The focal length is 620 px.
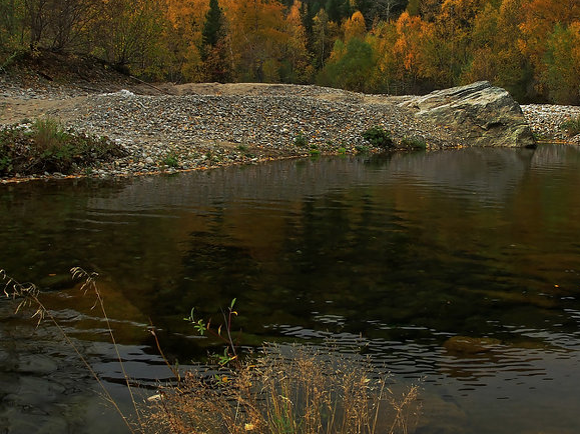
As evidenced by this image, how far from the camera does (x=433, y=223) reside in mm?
10980

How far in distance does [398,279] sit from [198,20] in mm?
63978

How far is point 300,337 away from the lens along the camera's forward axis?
5.87 metres

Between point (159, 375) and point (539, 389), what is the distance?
3.00 m

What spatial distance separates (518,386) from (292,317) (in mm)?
2487

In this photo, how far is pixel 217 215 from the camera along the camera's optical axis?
1179 centimetres

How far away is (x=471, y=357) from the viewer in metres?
5.28

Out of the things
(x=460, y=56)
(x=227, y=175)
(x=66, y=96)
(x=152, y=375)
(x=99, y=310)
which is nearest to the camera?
(x=152, y=375)

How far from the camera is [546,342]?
5.56 m

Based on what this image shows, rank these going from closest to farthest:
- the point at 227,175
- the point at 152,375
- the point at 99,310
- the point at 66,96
the point at 152,375 → the point at 99,310 → the point at 227,175 → the point at 66,96

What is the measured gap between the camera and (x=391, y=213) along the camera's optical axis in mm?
11981

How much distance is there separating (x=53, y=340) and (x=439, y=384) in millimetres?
3520

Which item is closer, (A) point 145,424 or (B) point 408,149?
(A) point 145,424

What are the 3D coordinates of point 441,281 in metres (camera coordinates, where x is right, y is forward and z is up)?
(1.86, 7.50, -0.79)

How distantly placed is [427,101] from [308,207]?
74.0ft

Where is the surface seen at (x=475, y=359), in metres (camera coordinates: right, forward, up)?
(1.60, 5.23, -1.23)

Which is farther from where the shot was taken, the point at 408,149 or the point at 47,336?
the point at 408,149

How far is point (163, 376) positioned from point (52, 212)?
7656 mm

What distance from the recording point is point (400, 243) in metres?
9.52

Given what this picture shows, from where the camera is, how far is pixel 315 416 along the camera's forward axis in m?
2.95

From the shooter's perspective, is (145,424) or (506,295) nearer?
(145,424)

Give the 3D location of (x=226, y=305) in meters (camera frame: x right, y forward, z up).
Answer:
(-0.66, 6.88, -0.95)
